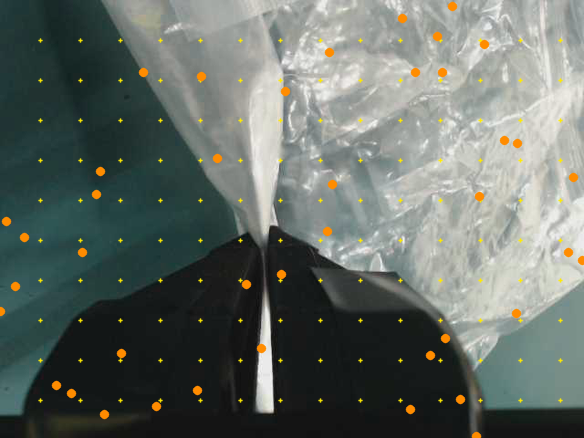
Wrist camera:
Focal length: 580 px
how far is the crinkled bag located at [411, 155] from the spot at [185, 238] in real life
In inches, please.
Best guess: 3.4 inches.
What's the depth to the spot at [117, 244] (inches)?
I'd say 5.4 inches.
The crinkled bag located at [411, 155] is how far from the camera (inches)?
It's 7.7 inches away.
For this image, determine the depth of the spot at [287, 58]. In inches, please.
The spot at [287, 58] sits about 6.8 inches away.
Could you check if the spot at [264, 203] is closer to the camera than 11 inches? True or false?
True.
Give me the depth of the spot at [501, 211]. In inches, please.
8.8 inches, roughly.
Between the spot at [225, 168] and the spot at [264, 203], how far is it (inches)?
About 0.6 inches.
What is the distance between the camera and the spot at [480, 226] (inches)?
Somewhere near 8.6 inches.
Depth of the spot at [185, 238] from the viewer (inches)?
That's 5.9 inches.
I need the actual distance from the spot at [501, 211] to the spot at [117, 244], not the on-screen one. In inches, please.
approx 5.9 inches
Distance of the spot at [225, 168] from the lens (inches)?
It's 6.5 inches away.
